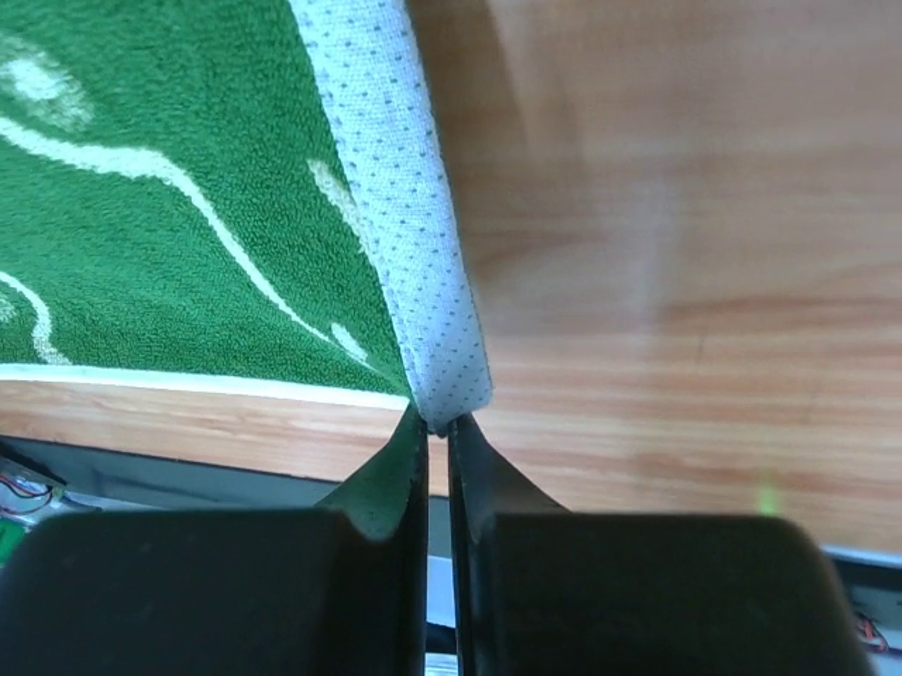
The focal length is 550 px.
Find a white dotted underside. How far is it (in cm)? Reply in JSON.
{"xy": [358, 41], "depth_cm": 8.5}
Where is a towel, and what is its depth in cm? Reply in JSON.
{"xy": [227, 197], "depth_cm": 12.2}
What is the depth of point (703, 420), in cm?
16.8
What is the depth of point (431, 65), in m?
0.092
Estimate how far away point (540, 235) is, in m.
0.119
